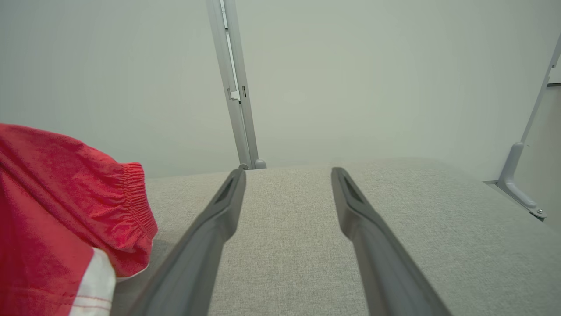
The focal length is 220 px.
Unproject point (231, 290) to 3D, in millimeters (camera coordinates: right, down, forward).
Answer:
(-51, 139, 225)

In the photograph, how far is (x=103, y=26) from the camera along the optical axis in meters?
0.592

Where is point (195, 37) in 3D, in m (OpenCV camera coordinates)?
(-0.242, -0.345, 0.610)

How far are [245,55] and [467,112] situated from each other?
74.5 centimetres

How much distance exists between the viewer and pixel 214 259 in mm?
70

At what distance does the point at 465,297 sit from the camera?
19.8cm

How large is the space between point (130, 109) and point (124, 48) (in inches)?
7.32

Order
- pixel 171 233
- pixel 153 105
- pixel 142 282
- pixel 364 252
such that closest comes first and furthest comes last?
1. pixel 364 252
2. pixel 142 282
3. pixel 171 233
4. pixel 153 105

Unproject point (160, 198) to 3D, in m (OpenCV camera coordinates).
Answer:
(-0.220, 0.074, 0.395)

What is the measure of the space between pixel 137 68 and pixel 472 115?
108.8 centimetres

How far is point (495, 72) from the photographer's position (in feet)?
2.115

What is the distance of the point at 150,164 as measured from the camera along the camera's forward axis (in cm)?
78.8

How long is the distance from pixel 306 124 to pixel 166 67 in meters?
0.471

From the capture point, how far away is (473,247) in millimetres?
245

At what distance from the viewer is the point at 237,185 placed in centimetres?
9.6

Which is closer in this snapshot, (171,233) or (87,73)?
(171,233)

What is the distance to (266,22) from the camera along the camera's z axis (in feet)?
1.982

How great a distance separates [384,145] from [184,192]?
660 mm

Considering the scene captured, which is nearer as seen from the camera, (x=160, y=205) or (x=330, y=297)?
(x=330, y=297)

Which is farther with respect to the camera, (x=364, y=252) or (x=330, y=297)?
(x=330, y=297)

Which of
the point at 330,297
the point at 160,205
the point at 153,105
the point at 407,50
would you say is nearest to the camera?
the point at 330,297

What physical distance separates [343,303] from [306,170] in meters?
0.271

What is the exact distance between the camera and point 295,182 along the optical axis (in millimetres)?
407
